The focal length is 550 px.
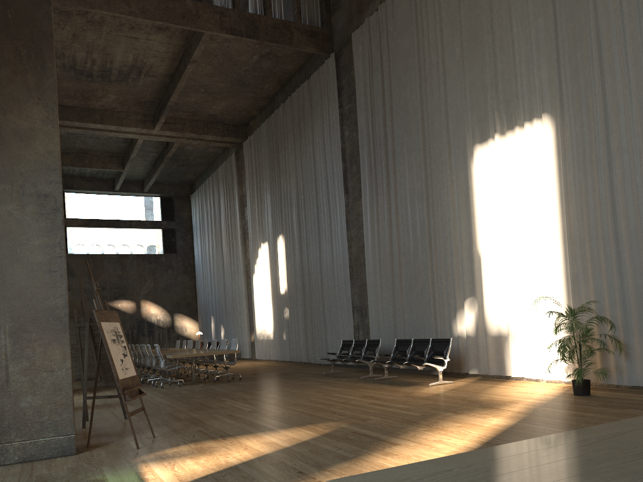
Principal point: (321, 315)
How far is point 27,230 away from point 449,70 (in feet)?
28.3

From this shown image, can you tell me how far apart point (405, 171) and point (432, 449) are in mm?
8658

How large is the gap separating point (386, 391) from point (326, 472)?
512 cm

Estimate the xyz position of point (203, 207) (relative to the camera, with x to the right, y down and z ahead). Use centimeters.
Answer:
(-586, -539, 2748)

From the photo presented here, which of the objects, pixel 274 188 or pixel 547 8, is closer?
pixel 547 8

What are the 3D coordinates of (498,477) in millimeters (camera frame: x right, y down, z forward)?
(943, 867, 2944)

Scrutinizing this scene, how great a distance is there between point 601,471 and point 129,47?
1657 cm

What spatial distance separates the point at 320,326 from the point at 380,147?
5648mm

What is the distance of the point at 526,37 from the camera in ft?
30.3

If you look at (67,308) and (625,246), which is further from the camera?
(625,246)

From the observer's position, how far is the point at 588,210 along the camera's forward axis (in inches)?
329

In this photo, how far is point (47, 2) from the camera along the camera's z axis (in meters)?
5.93

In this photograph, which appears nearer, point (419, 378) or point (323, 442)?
point (323, 442)

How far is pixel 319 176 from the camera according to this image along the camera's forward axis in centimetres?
1619

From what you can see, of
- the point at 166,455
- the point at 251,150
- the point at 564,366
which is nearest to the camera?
the point at 166,455

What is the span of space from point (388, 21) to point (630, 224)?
7967mm

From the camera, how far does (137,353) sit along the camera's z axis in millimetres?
16800

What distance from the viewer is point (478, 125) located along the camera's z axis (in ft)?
34.0

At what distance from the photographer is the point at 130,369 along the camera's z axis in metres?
6.47

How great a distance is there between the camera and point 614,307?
318 inches

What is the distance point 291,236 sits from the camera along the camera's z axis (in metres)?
18.1

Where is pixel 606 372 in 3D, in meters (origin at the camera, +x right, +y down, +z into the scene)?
(4.26, 0.85, 8.24)

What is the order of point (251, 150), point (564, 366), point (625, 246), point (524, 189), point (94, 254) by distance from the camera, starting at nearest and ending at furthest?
point (625, 246) → point (564, 366) → point (524, 189) → point (251, 150) → point (94, 254)
